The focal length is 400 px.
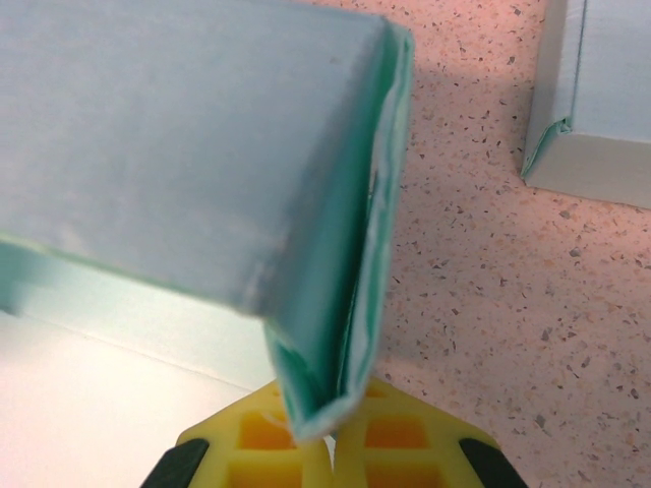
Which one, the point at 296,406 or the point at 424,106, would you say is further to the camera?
the point at 424,106

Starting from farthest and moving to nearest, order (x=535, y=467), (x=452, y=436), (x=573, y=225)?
(x=573, y=225) > (x=535, y=467) > (x=452, y=436)

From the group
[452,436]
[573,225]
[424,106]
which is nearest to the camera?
[452,436]

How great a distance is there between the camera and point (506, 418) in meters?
0.146

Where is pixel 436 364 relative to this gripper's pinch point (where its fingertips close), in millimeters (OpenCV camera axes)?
(42, 11, 63)

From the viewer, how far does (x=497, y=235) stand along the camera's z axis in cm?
16.9

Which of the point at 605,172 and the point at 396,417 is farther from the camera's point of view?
the point at 605,172

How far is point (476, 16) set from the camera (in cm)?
20.9

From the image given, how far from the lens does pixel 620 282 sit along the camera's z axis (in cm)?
15.6

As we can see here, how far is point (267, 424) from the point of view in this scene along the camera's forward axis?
0.071 metres

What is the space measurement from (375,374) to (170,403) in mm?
78

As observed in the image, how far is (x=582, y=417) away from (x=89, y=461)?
18.5 centimetres

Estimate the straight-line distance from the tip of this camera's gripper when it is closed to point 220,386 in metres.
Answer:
0.065

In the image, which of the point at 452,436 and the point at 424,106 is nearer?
the point at 452,436

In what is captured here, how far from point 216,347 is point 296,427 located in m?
0.082

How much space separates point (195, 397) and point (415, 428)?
0.326ft

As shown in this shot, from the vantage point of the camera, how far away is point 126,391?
0.149 metres

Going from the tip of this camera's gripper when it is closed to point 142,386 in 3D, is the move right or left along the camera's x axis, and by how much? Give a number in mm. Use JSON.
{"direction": "left", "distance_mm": 70}

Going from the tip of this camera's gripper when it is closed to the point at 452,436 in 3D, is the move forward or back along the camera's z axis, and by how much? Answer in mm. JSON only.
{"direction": "back", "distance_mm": 30}

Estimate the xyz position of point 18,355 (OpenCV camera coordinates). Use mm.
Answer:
(-126, 44, 161)

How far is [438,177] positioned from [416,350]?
0.078 m

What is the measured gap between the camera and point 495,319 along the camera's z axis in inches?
6.22

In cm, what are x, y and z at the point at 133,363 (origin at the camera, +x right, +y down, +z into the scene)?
(-7.3, 4.4, 14.9)

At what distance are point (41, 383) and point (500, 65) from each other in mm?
250

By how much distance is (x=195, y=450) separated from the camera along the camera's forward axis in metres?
0.061

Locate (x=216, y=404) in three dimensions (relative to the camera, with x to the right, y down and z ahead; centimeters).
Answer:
(-3.9, 5.5, 14.0)

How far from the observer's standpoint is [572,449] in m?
0.140
